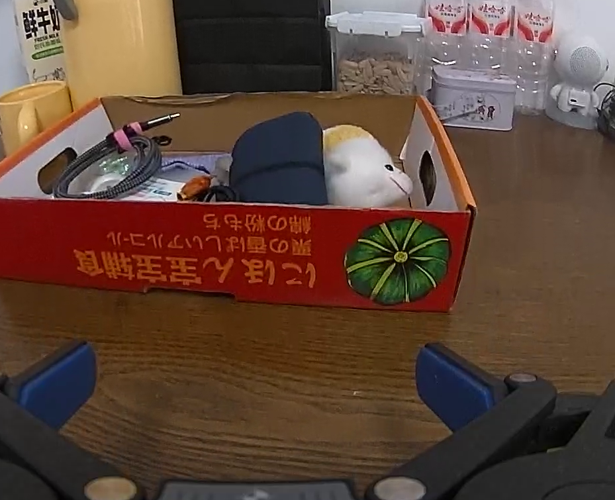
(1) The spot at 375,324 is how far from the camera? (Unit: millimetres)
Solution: 283 millimetres, roughly.
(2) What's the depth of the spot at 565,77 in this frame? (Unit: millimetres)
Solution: Close to 598 millimetres.
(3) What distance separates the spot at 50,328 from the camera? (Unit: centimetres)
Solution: I'd say 27.3 centimetres.
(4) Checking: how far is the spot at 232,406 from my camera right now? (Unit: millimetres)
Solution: The spot at 232,406 sits about 231 millimetres away.
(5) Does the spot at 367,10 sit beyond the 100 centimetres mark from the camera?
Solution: Nope.
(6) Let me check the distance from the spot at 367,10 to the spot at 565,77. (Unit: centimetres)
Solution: The distance is about 30.1 centimetres.
